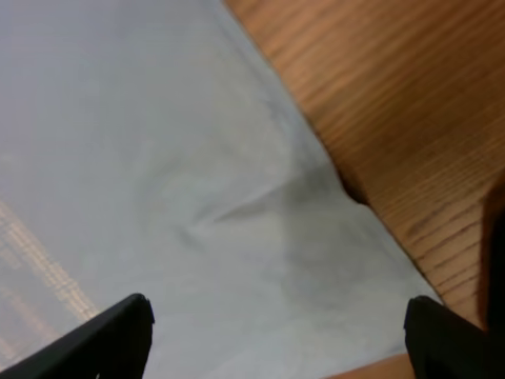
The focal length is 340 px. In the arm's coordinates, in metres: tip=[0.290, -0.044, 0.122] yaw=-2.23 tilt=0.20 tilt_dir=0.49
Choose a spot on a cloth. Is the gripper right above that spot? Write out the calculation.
Cloth: at (141, 178)
Spot straight below the gripper: (316, 174)
Offset right in the image: about -0.125 m
Offset up in the image: about -0.012 m
Image right, in the arm's axes = (cos(yaw), sin(yaw)) = (cos(-2.23), sin(-2.23)) = (-0.612, -0.790)
Image up, in the arm's axes = (-sin(yaw), cos(yaw)) = (0.790, -0.612)
Move = offset right * image right + offset up * image up = -0.125 * (-0.612, -0.790) + (-0.012) * (0.790, -0.612) = (0.067, 0.106) m
Target = tip + move = (0.290, -0.044) + (0.067, 0.106) = (0.357, 0.062) m
Length of the move = sqrt(0.067^2 + 0.106^2) = 0.125 m
Lined up (within 0.02 m)? 0.125 >= 0.02, so no
